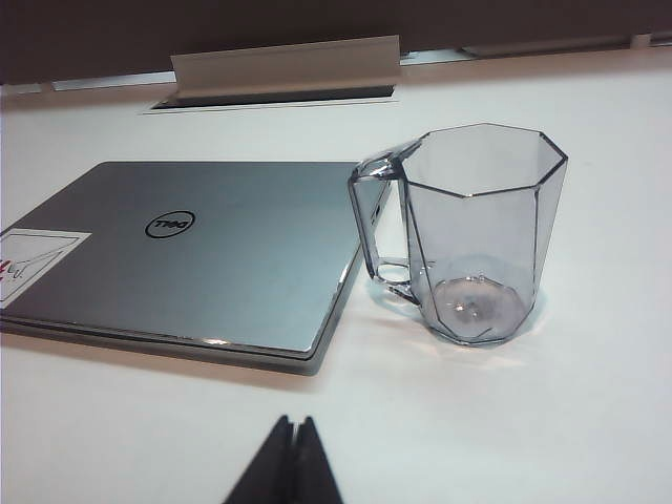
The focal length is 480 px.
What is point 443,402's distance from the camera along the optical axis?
0.803 feet

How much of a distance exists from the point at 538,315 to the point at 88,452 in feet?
0.849

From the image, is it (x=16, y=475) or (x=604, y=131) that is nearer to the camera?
(x=16, y=475)

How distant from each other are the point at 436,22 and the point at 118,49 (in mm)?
532

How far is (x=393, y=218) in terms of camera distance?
1.280ft

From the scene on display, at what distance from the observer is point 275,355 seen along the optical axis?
26.4 centimetres

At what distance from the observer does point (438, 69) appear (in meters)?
0.692

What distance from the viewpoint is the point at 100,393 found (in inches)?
11.11

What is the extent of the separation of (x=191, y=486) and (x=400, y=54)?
0.652m

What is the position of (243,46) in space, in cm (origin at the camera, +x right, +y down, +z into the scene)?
(-15.7, -32.4, 76.2)

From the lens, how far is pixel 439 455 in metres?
0.222

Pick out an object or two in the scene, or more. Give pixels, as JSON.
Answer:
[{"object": "water cup", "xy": [478, 236]}]

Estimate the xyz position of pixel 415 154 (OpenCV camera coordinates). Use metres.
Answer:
(0.040, -0.052, 0.261)

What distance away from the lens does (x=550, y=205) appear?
0.226m

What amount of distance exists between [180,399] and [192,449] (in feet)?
0.117

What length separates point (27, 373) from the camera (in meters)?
0.304

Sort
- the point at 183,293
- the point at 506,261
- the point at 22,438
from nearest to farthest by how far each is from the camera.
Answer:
the point at 506,261
the point at 22,438
the point at 183,293

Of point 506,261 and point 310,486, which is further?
point 506,261
